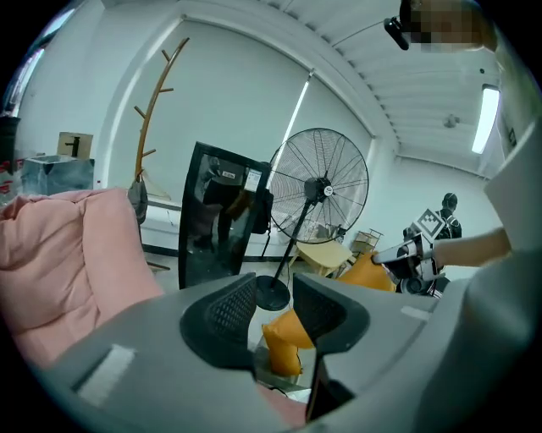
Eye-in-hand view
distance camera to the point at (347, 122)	159cm
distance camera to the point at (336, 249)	153cm
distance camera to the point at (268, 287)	110cm
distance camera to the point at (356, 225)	224cm
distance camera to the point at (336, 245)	169cm
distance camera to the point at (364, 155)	197cm
